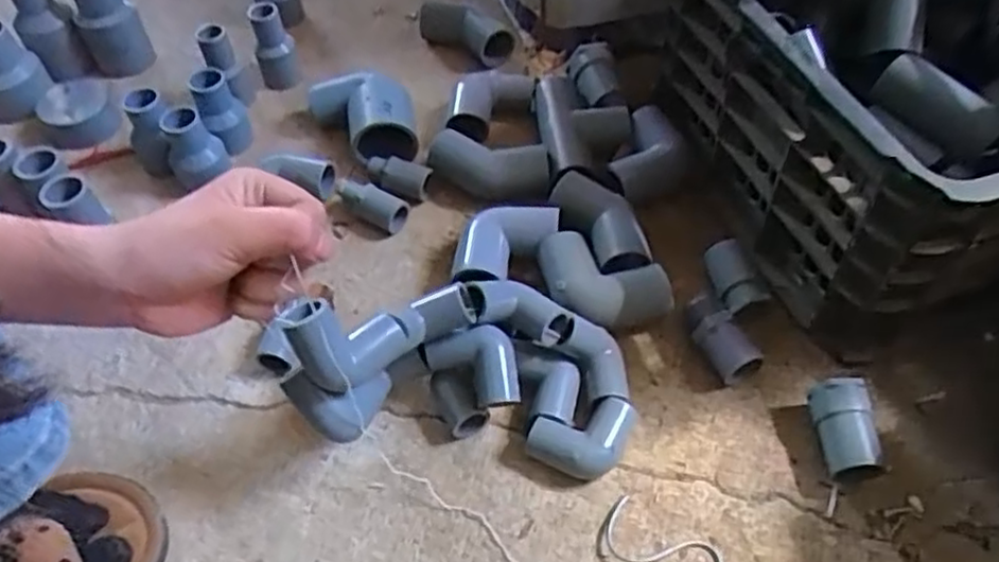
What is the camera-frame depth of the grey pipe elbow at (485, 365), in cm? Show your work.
Edge pixels: (426, 365), (516, 365)
Physical size parallel to the image plane ~ 6.0 cm
Size in pixels = 516 - 426 = 90 px
Focal length ~ 760 px
Distance from the camera = focal length * physical size / size in pixels = 760 * 6.0 / 90 = 50.7 cm
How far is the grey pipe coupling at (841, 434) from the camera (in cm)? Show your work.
Edge pixels: (834, 377), (857, 479)
Physical size parallel to the image plane ~ 6.7 cm
Size in pixels = sqrt((857 - 834)**2 + (479 - 377)**2) = 105 px
Distance from the camera = focal length * physical size / size in pixels = 760 * 6.7 / 105 = 48.5 cm
